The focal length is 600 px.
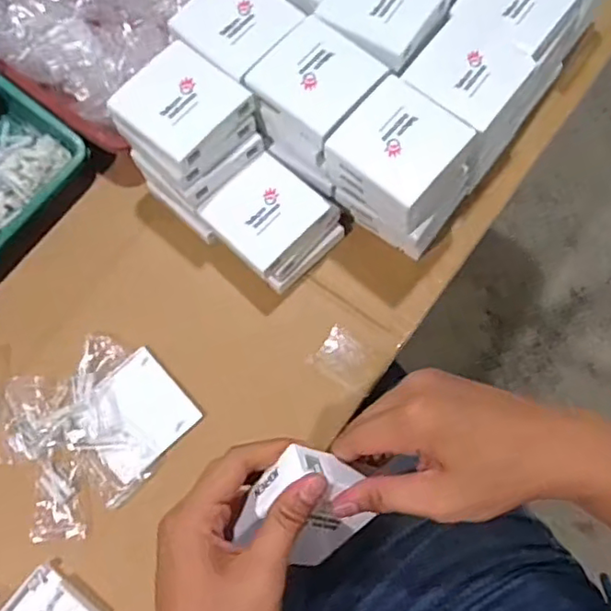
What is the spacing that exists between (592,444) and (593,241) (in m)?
1.170

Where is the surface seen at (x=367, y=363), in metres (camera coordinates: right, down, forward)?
(0.057, 0.053, 0.546)

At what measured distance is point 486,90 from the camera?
497 mm

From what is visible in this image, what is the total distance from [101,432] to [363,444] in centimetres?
27.1

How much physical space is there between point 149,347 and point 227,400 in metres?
0.089

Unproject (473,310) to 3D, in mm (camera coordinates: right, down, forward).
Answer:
(365, 11, 1299)

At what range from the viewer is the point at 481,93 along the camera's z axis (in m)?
0.498

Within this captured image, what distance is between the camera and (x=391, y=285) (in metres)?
0.563

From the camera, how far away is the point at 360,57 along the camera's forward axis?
0.491 metres

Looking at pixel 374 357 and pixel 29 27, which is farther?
pixel 29 27

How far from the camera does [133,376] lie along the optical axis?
0.533 m

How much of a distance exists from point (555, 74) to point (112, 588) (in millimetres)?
629

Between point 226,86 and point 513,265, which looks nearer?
point 226,86

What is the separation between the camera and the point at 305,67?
0.486 meters

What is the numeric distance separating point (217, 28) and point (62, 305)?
0.932ft

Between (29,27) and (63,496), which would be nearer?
(63,496)

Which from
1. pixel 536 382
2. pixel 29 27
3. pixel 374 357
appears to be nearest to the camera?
pixel 374 357

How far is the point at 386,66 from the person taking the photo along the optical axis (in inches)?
19.36

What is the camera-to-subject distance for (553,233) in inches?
53.60

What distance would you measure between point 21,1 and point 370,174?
435mm

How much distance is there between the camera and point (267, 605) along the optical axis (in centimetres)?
31.8

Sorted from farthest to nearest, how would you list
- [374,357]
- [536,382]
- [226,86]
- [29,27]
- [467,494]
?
[536,382], [29,27], [374,357], [226,86], [467,494]

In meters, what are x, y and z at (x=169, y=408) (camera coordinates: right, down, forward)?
(-0.119, 0.090, 0.525)
